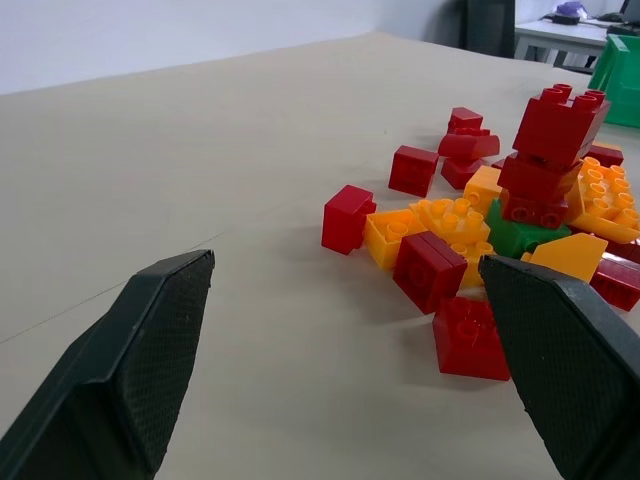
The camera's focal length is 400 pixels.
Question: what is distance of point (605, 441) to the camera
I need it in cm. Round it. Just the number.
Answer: 6

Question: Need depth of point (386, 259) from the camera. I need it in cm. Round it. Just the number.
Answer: 23

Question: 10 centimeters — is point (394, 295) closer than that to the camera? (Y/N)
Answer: N

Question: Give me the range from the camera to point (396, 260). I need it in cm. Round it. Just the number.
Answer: 22

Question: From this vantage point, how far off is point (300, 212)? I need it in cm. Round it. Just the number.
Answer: 29

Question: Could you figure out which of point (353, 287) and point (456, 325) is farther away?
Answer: point (353, 287)

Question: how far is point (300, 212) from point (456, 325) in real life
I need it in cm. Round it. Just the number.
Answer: 15

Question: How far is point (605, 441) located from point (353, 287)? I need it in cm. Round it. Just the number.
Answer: 17

